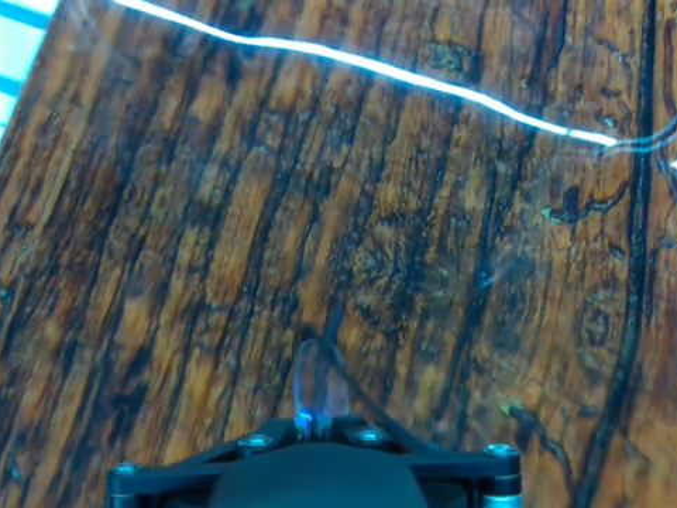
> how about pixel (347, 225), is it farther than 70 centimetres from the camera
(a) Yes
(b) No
b
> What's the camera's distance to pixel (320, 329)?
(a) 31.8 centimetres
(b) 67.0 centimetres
a
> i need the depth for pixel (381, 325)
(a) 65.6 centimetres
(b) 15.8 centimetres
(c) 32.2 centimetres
c
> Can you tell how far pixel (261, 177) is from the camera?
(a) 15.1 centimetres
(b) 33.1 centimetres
b
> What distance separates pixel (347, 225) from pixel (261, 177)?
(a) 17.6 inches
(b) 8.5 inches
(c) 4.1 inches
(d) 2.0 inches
d
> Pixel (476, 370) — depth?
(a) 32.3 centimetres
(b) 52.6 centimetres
a
